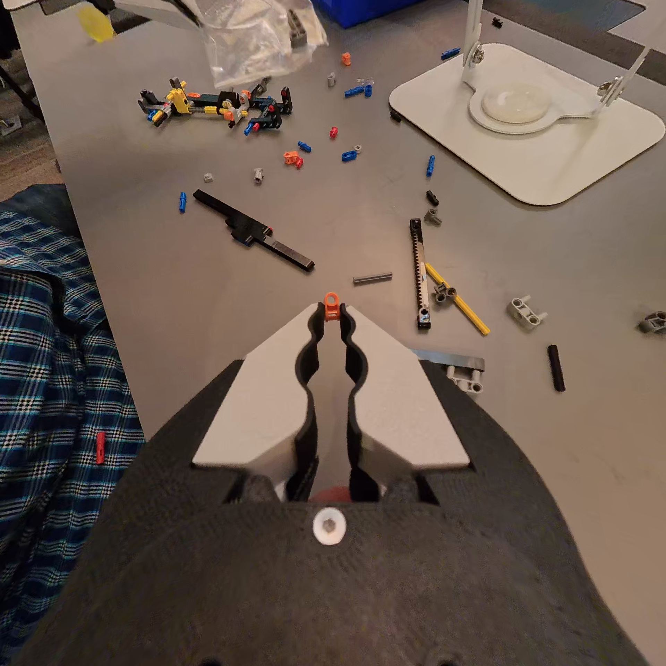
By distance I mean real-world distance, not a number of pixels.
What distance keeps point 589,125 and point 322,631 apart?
0.41 meters

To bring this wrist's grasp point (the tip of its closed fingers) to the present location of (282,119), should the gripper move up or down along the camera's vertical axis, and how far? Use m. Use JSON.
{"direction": "up", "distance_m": 0.235}

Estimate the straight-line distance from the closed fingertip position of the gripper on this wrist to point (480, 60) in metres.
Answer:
0.35

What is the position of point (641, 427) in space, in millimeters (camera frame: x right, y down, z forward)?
(185, 57, 168)

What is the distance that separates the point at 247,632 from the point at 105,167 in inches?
17.72

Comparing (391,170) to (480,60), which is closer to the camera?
(391,170)

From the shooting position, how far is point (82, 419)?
0.22 m

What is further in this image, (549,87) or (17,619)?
(549,87)

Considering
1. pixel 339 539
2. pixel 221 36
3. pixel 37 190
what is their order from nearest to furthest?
pixel 339 539
pixel 221 36
pixel 37 190

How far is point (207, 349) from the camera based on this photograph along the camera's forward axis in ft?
0.72

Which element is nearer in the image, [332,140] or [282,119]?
[332,140]

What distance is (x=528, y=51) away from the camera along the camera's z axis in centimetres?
32.8

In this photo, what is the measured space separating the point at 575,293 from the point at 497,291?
2.12 inches

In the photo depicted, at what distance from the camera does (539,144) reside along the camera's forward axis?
0.26 metres

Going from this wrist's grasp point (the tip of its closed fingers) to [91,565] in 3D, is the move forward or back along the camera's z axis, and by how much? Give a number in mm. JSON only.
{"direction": "back", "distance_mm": 105}

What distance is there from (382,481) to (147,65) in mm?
622

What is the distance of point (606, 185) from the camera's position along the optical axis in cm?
24.1

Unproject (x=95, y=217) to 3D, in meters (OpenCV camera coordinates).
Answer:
(-0.250, -0.122, 0.294)

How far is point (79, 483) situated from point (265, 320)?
184 millimetres

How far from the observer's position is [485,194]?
0.826ft

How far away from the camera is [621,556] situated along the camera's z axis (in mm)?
146

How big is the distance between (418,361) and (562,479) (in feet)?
0.48

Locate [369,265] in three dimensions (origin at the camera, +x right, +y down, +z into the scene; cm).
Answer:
(3.1, -5.7, 23.6)

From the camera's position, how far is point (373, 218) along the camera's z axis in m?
0.26

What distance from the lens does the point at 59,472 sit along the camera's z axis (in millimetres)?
199

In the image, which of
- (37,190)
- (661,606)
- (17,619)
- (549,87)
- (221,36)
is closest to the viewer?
(661,606)

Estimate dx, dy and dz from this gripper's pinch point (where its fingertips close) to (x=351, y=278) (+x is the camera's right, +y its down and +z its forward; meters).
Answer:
(0.015, -0.031, 0.080)
